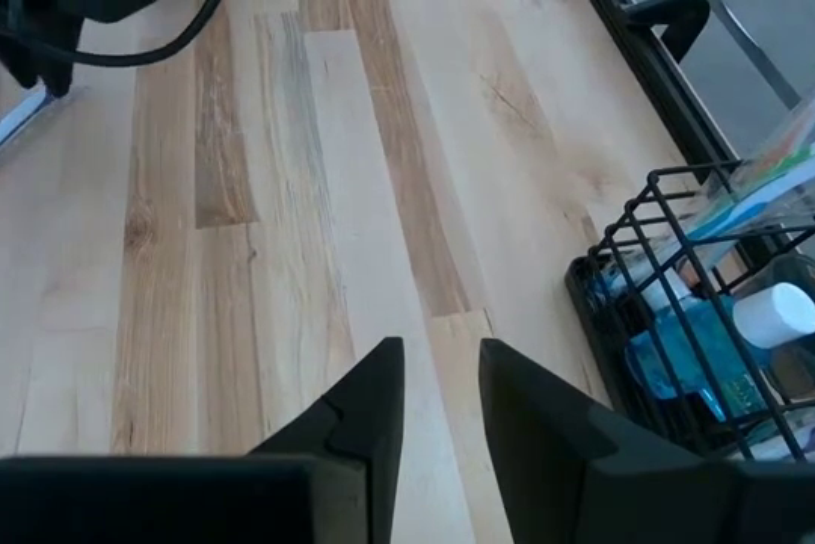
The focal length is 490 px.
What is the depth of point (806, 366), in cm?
21.4
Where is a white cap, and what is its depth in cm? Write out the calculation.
Pixel: (776, 315)
Edges: (765, 290), (786, 342)
Apparent span = sqrt((786 - 765)^2 + (342 - 290)^2) = 56 px
Actual span ≈ 2.2 cm
Distance = focal length * actual span / apparent span = 490 * 2.2 / 56 = 19.2 cm
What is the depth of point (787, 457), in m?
0.193
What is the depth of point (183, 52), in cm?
38.8
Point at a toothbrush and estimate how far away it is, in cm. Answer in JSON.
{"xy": [41, 98], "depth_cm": 34.8}
